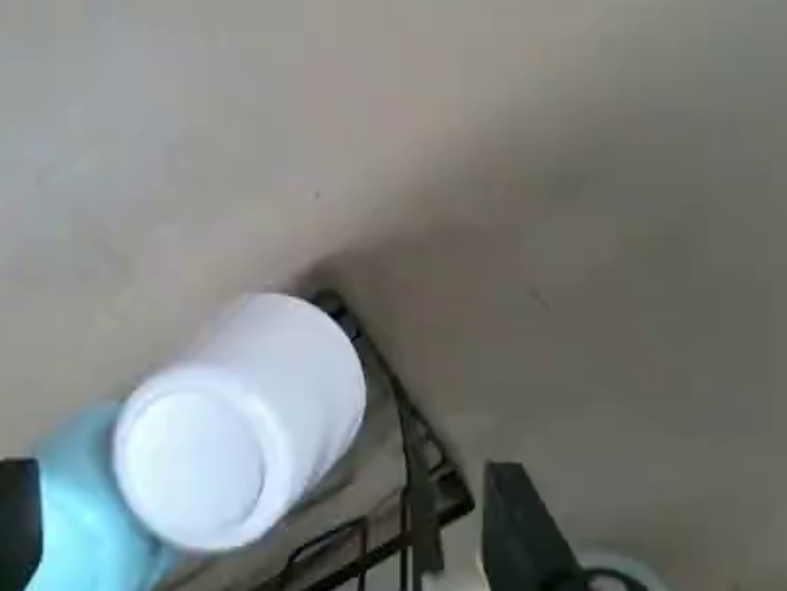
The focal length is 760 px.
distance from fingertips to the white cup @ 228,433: 65 mm.
